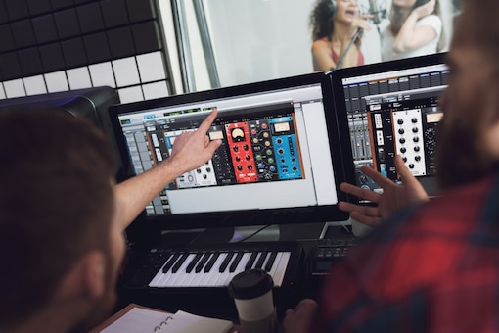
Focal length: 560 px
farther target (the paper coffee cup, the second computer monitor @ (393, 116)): the second computer monitor
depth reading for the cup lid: 1.10 m
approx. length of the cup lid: 0.09 m
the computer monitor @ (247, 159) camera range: 1.39 m
